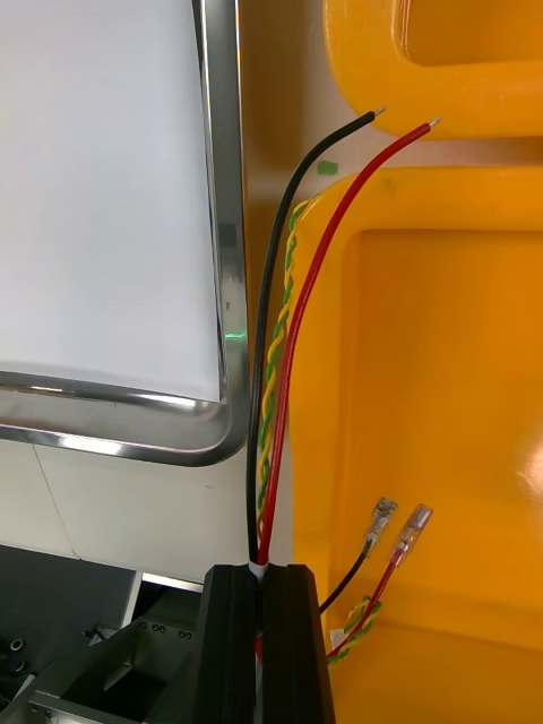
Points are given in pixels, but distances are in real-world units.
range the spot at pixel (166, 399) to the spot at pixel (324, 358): 12.7 centimeters
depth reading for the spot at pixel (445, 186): 11.0 centimeters
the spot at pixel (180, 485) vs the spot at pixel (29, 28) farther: the spot at pixel (180, 485)
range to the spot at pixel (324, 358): 14.0 centimeters
